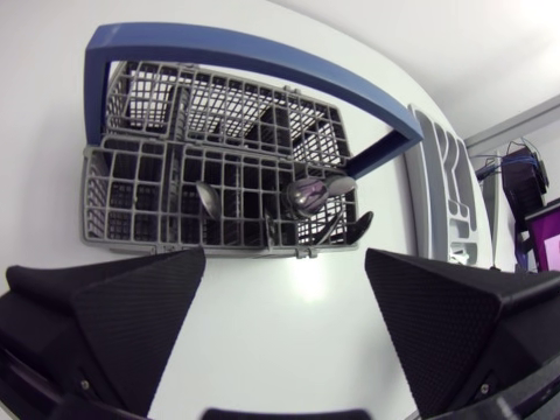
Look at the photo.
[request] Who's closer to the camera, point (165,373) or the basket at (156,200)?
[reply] The basket at (156,200) is closer.
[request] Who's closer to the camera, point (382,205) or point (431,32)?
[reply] Point (382,205) is closer.
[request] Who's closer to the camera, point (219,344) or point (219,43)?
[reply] Point (219,43) is closer.
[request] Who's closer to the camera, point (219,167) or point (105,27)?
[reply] Point (105,27) is closer.
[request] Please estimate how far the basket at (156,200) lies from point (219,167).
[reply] My estimate is 5.2 centimeters.
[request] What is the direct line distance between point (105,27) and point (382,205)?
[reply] Straight line: 44.7 centimeters.
